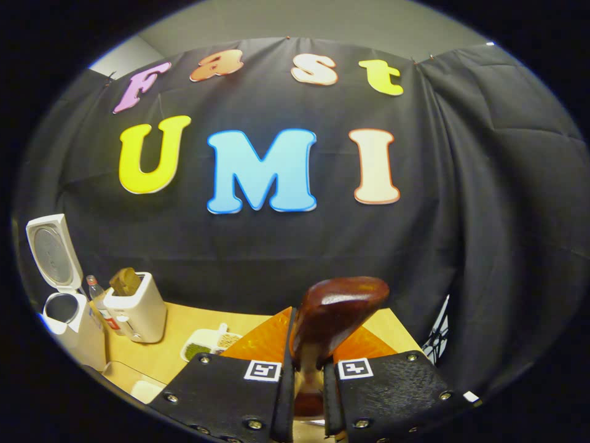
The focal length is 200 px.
Operator: The spot at x=370, y=347 is it farther from camera than the spot at x=314, y=81?
Robot: No
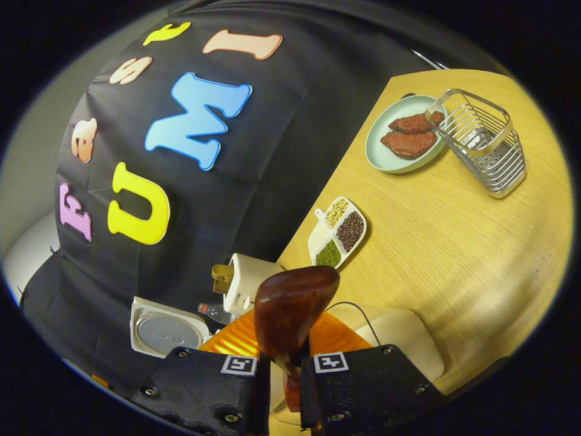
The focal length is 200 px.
Operator: The spot at x=162, y=250 is it farther from camera than the spot at x=271, y=307?
Robot: Yes
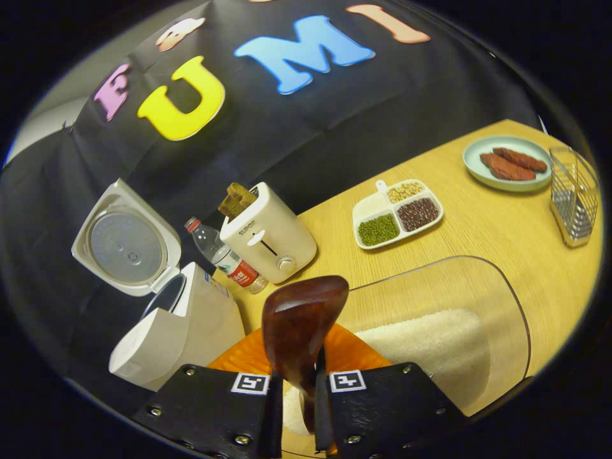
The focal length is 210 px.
Operator: The spot at x=443, y=182 is it farther from camera than the spot at x=451, y=291?
Robot: Yes
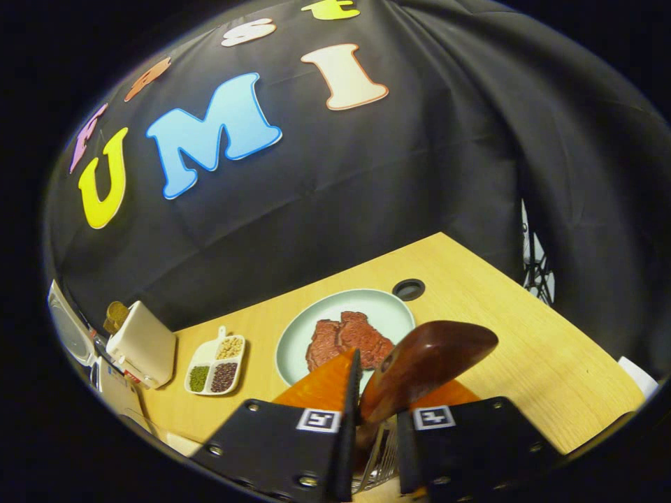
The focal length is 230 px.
Operator: The spot at x=419, y=270 is it farther from camera than the spot at x=328, y=390?
Robot: Yes
